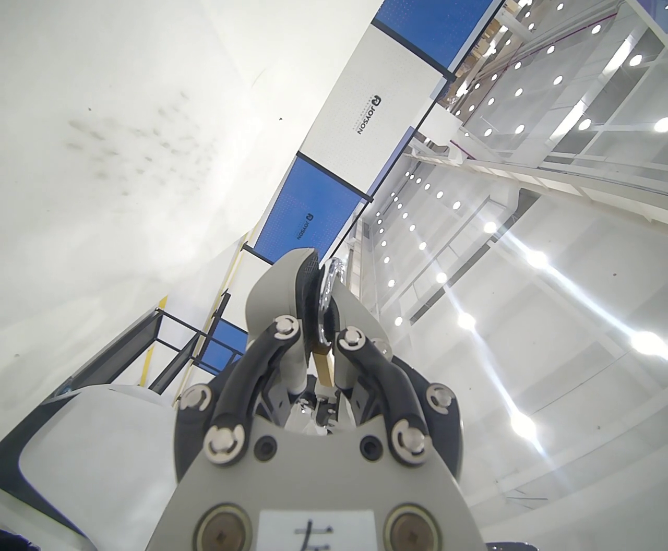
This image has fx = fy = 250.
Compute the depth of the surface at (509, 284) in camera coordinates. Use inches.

298.7 inches

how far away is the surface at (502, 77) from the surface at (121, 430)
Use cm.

1366.6 centimetres

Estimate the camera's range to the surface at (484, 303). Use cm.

786.9 centimetres

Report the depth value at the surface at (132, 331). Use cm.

184.2 centimetres

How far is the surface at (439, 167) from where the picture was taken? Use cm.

997.3 centimetres

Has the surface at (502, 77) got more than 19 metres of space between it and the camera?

No

